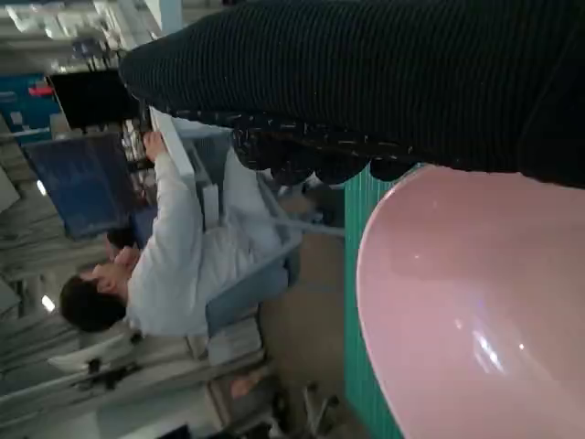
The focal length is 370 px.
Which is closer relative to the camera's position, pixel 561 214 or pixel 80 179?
pixel 561 214

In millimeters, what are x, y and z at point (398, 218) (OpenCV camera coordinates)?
(55, 0, 190)

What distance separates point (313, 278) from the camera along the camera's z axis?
2287 millimetres

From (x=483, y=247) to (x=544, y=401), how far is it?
0.088 metres

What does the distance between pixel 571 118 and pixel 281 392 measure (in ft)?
10.959

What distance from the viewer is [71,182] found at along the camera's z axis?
1276mm

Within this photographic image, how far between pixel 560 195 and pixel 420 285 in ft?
0.288

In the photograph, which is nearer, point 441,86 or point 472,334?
point 441,86

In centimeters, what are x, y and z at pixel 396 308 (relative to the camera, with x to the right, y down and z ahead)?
(6.2, 5.4, 21.8)

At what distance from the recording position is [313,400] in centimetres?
235.5

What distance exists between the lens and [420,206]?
0.179 m

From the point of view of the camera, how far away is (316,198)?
1.941 metres

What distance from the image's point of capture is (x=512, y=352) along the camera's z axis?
0.694 feet

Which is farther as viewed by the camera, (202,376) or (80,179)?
(202,376)

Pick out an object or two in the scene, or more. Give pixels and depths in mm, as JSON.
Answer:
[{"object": "seated person", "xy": [175, 265], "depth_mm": 1088}]

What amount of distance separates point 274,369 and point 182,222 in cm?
253.2

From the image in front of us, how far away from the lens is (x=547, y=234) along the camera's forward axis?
171 mm

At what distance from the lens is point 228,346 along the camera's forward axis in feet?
11.208
